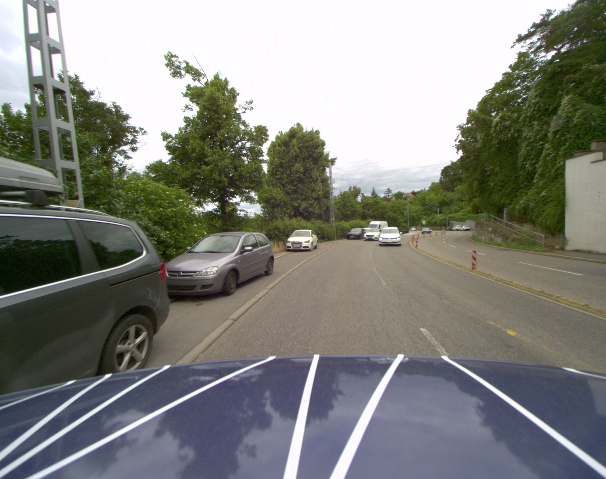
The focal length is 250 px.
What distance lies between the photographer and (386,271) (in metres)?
9.17

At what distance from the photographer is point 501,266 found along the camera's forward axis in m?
9.86

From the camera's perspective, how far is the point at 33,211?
7.60 ft

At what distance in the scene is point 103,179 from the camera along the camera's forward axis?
5399 mm

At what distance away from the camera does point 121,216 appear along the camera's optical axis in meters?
5.71

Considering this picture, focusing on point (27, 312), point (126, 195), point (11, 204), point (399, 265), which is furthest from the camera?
point (399, 265)

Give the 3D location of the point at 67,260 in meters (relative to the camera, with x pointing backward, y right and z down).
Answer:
(-2.18, -1.93, 0.17)

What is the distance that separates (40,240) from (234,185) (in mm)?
13292

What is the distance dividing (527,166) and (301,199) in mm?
20930

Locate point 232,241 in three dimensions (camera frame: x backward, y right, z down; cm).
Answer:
(-675, -185, 4)

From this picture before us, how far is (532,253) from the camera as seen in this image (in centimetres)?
1406

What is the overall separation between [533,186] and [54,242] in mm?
27691

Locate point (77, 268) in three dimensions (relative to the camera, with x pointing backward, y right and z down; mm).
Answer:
(-2269, -1920, 248)

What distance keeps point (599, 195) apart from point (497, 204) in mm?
14676

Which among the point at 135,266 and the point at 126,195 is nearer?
the point at 135,266

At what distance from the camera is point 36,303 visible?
1.89 metres

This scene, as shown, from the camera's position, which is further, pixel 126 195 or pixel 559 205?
pixel 559 205

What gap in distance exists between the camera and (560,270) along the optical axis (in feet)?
28.6

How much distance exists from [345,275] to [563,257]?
11.8 meters

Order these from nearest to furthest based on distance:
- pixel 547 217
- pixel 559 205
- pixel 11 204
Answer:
pixel 11 204, pixel 559 205, pixel 547 217

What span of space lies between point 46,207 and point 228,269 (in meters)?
3.50

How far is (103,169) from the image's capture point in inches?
219

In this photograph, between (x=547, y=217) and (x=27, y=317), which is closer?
(x=27, y=317)
